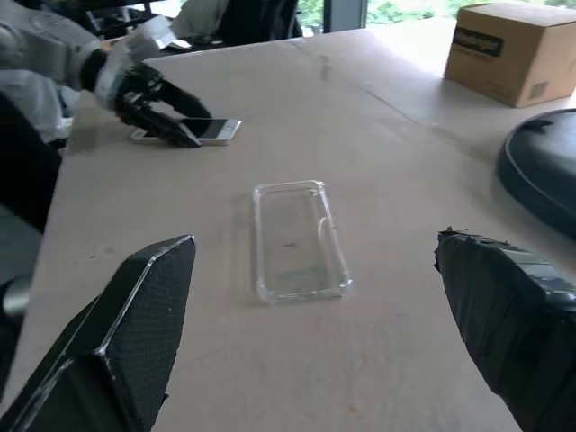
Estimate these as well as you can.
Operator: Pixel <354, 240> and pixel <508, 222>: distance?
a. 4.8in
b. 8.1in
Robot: a
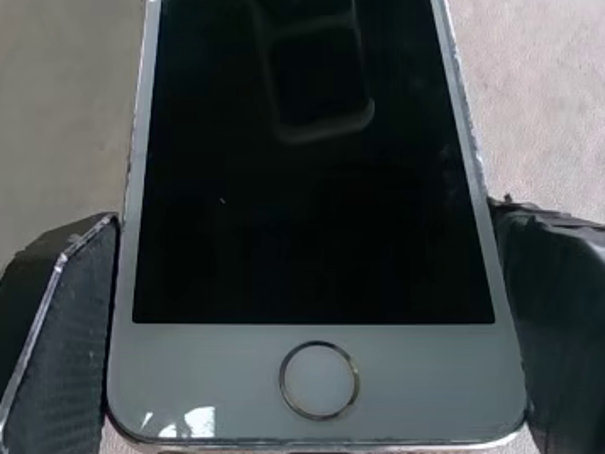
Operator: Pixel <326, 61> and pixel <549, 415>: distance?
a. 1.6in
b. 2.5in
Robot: b
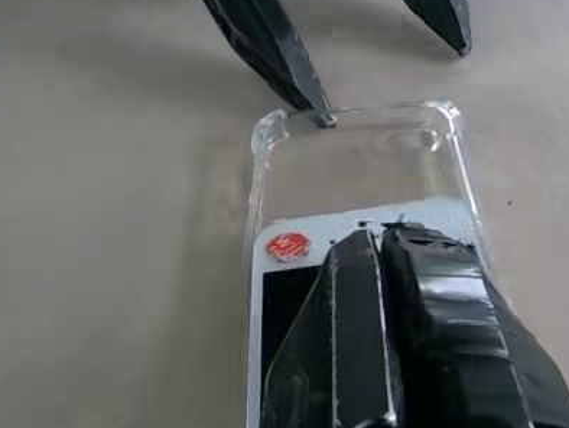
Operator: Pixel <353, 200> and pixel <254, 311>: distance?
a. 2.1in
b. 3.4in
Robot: a
